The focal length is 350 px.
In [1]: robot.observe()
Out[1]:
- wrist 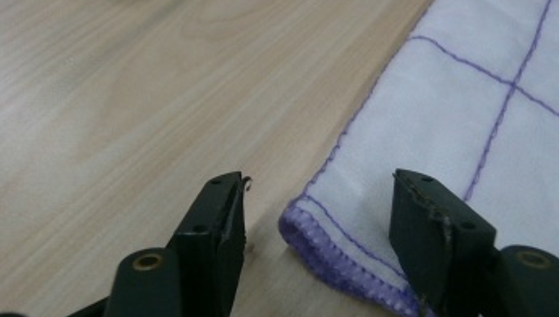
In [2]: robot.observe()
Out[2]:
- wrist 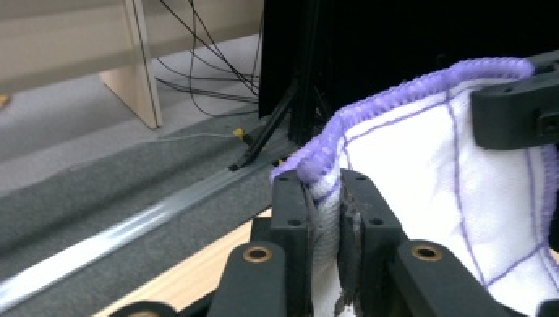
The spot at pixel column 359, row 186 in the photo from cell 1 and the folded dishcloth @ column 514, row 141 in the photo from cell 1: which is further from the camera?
The folded dishcloth @ column 514, row 141 in the photo from cell 1
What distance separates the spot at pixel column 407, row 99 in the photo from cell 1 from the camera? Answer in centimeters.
13.6 centimetres
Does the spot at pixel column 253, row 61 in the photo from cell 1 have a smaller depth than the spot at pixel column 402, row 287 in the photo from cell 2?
No
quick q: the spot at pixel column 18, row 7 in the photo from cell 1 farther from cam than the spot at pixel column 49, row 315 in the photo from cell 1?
Yes
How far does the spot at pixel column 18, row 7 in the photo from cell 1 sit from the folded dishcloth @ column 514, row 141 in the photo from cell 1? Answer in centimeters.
24.6 centimetres
